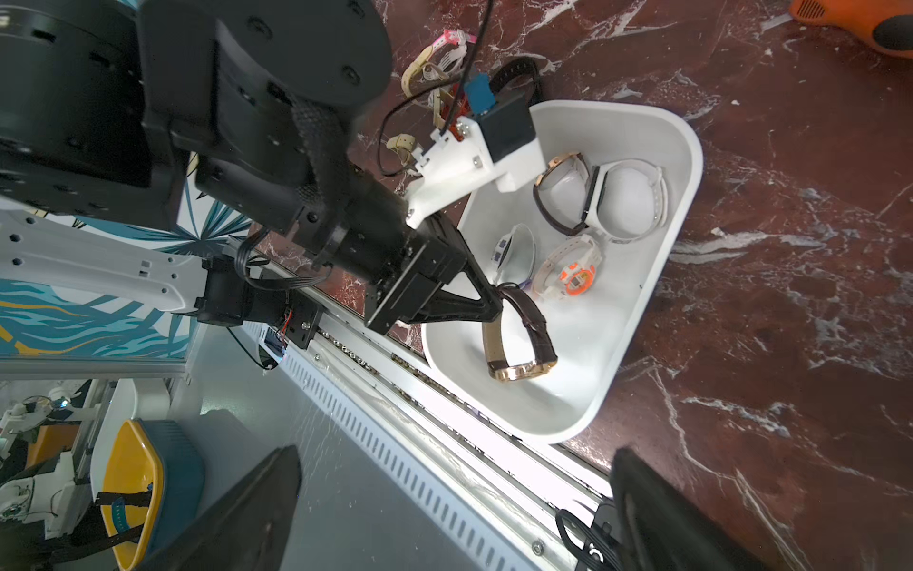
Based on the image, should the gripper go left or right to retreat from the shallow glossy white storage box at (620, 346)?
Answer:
left
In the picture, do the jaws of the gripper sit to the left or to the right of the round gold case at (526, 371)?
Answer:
left
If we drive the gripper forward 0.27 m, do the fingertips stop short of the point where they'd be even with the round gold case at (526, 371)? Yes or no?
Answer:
no
